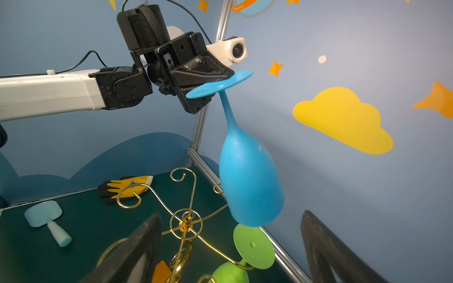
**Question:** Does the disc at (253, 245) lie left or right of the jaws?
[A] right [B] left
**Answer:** [A]

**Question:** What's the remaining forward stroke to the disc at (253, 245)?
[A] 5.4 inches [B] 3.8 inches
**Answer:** [B]

